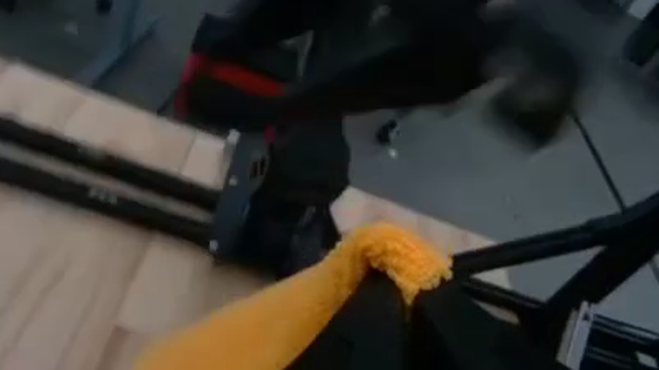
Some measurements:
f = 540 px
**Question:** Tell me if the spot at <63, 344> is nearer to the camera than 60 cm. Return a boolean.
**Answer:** True

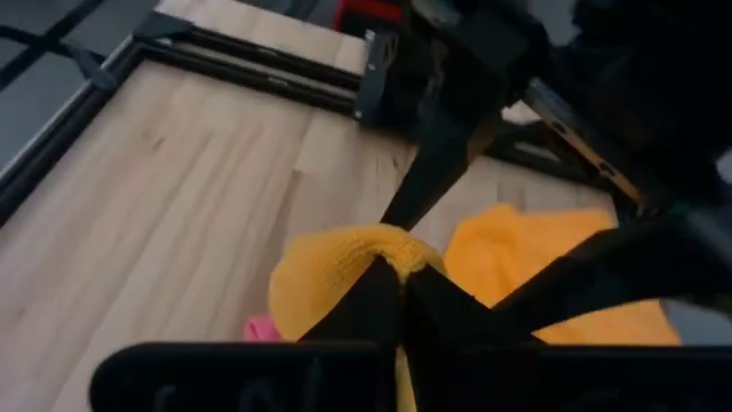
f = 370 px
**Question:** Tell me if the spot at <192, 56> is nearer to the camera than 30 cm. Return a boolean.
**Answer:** False

